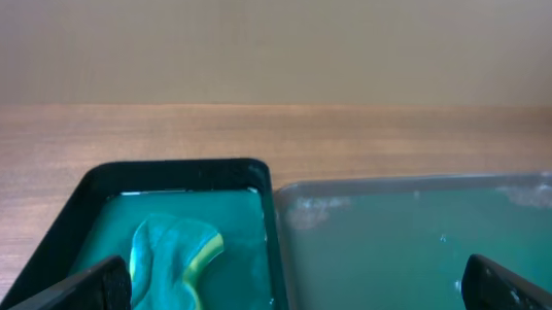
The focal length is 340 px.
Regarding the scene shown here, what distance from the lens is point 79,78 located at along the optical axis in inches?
21.86

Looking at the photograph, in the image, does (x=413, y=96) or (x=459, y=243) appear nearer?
(x=459, y=243)

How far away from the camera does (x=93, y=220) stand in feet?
1.111

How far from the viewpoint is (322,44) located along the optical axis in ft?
1.827

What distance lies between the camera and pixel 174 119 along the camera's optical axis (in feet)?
1.781

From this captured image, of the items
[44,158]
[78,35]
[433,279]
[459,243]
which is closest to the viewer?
[433,279]

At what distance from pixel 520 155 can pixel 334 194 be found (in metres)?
0.330

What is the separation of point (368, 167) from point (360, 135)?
9.2 centimetres

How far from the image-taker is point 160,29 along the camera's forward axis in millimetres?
523

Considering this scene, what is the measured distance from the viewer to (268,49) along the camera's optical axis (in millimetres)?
554

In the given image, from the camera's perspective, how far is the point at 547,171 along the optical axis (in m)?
0.451

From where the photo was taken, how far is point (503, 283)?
73 mm

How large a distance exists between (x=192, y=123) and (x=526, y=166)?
50.7cm

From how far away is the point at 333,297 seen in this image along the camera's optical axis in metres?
0.274

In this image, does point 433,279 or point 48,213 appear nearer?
point 433,279

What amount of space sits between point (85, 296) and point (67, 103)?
59.3 centimetres

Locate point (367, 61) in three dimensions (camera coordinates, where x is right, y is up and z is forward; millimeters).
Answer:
(161, 165, 579)

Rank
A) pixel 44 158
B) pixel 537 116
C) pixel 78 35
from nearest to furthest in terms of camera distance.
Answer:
pixel 44 158
pixel 78 35
pixel 537 116

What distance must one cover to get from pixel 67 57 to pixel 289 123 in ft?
1.180

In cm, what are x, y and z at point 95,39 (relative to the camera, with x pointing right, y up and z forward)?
(-27.5, 17.6, 52.5)

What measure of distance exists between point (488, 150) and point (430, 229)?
0.240m

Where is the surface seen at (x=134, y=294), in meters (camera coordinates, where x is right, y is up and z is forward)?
(-0.100, -0.098, 0.242)

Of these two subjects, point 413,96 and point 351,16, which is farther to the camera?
point 413,96
